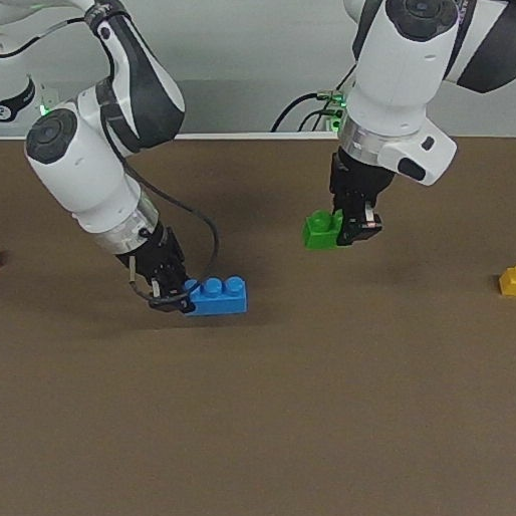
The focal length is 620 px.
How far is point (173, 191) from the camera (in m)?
1.165
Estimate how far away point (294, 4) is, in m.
1.708
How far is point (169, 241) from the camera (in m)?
0.816
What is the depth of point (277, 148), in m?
1.239
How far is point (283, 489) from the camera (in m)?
0.850
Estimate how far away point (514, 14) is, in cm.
63.4
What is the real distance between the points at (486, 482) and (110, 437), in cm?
53.0
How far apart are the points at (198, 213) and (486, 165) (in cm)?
57.8
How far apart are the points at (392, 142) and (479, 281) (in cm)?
49.3
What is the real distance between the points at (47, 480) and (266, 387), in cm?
34.2
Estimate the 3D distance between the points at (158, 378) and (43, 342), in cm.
19.3
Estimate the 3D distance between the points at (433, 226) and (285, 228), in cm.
26.7
